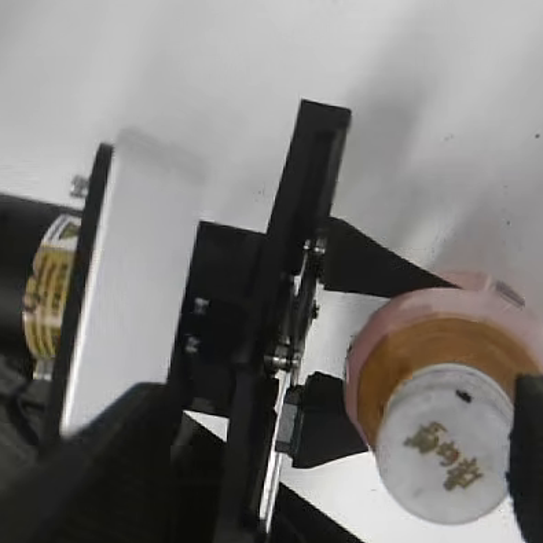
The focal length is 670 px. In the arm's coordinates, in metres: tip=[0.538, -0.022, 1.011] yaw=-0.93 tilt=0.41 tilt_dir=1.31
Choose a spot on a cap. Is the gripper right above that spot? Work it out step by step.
Cap: pixel (446, 450)
Spot straight below the gripper: (391, 369)
Gap right in the image ≈ 0.016 m
Gap up in the image ≈ -0.008 m
Image right, in the arm's axes = (cos(yaw), sin(yaw)) = (cos(-0.93), sin(-0.93)) = (0.598, -0.802)
Image up, in the arm's axes = (-sin(yaw), cos(yaw)) = (0.802, 0.598)
Move = gap right × image right + gap up × image up = 0.016 × (0.598, -0.802) + (-0.008) × (0.802, 0.598) = (0.003, -0.018) m
New position = tip + move = (0.538, -0.022) + (0.003, -0.018) = (0.541, -0.040) m
Length of the move = √(0.003² + (-0.018)²) = 0.018 m
Lined up (within 0.02 m)? 0.018 < 0.02, so yes
